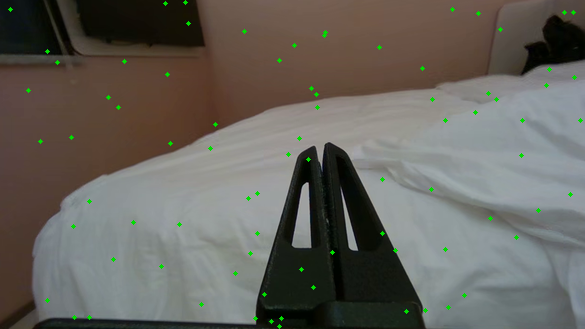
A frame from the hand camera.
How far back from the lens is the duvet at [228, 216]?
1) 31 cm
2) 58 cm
2
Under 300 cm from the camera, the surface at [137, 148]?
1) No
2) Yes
2
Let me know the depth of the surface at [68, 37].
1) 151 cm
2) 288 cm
1
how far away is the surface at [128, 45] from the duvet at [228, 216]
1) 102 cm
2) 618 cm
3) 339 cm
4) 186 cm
4
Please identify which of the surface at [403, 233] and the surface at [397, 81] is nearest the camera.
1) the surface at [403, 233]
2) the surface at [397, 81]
1
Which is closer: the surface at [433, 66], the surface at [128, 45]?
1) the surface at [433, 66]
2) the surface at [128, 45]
2
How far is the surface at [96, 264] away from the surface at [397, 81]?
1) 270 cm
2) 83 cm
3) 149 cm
1
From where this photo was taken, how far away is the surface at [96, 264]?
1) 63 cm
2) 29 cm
1
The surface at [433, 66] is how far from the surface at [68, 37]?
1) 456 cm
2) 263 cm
2
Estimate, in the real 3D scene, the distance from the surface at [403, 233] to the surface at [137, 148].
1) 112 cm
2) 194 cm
2
